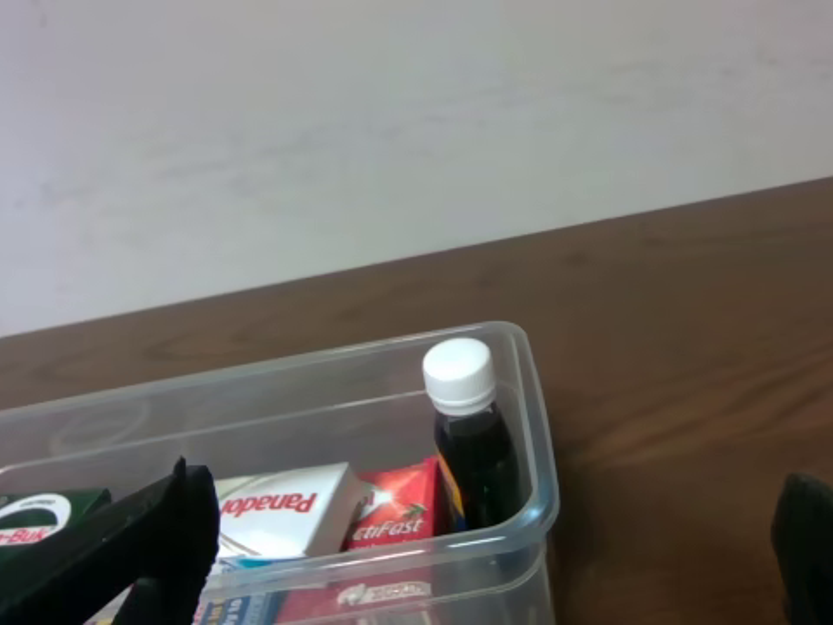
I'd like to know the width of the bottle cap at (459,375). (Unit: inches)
around 1.0 in

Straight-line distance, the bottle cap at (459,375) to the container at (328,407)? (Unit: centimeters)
around 10.4 cm

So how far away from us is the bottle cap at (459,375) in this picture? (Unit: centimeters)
around 21.8 cm

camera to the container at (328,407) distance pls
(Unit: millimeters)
around 290 mm

